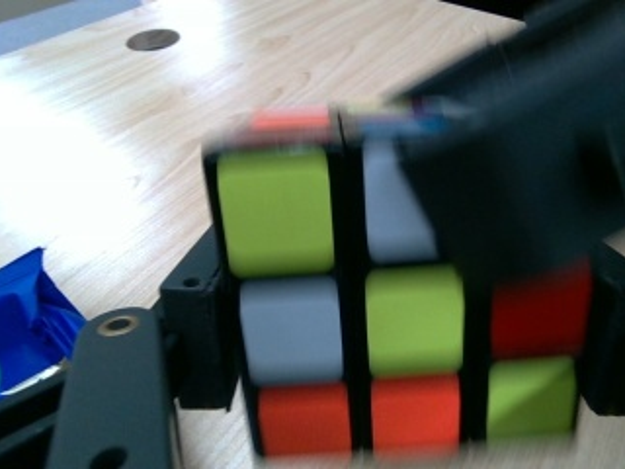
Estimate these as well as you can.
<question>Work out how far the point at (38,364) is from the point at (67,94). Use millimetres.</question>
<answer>approximately 251 millimetres</answer>
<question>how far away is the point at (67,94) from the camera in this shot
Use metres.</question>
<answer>approximately 0.349 metres</answer>
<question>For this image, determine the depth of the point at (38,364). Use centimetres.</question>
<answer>approximately 17.8 centimetres</answer>
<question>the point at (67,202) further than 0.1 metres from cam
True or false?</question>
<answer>true</answer>
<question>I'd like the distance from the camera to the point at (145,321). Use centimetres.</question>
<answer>approximately 8.7 centimetres</answer>
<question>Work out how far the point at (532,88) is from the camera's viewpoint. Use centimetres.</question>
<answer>approximately 3.7 centimetres</answer>
